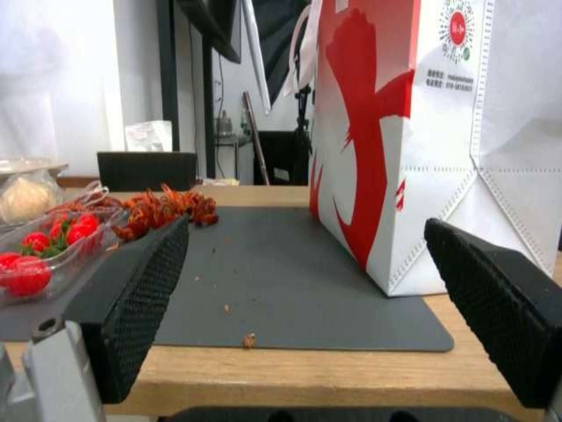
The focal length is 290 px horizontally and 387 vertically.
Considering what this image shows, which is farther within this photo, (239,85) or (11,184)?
(239,85)

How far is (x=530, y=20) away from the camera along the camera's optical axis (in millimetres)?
260

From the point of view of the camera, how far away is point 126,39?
0.811 meters

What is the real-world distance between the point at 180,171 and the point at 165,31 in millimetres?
399

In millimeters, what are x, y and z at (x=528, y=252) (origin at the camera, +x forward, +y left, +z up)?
(296, -260, -33)

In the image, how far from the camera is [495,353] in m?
0.085

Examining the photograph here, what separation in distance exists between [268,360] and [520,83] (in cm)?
30.1

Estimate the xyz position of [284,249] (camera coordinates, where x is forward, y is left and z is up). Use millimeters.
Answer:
(388, -3, -39)

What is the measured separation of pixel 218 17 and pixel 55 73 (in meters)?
0.548

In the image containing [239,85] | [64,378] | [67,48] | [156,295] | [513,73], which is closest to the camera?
[64,378]

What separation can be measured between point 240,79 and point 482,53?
2.663m

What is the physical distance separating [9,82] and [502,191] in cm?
113.4

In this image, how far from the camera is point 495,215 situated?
284 millimetres

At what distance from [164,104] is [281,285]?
2.630 feet

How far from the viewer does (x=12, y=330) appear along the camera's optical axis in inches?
9.21

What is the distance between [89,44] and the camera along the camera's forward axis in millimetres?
765

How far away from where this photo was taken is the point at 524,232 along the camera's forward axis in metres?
0.292

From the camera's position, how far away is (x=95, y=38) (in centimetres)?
76.2

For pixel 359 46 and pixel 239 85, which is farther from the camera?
pixel 239 85

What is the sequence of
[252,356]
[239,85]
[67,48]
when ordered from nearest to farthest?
1. [252,356]
2. [67,48]
3. [239,85]

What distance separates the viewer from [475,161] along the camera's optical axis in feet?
0.895

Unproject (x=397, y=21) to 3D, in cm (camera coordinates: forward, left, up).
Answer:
(25.3, -10.3, 12.8)

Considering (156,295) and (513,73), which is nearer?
(156,295)
